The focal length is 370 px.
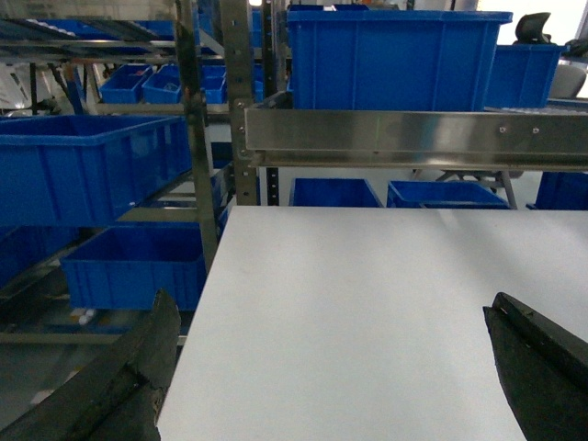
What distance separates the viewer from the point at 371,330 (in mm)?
435

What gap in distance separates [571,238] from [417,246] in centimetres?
27.8

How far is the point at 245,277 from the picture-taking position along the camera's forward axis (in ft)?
1.724

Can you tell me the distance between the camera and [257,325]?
1.446 ft

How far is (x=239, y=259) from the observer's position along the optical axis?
569mm

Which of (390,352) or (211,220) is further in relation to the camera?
(211,220)

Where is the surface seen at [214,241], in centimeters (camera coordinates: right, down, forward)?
(-20.2, 2.5, 86.1)

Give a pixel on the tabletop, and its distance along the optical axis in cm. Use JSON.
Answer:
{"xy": [368, 304], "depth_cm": 47.6}

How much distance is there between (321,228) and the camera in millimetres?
659

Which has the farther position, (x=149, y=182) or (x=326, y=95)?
(x=149, y=182)

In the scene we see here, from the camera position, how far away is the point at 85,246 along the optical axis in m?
1.210

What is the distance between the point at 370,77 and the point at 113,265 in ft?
2.898

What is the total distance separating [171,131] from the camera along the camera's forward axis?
101.7 centimetres

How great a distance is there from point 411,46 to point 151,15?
44.4 cm

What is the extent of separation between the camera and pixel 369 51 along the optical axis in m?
0.577

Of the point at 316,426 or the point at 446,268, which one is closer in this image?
the point at 316,426

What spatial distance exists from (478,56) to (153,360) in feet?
2.155

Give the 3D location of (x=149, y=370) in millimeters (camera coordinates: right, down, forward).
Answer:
(-36, 33, 88)
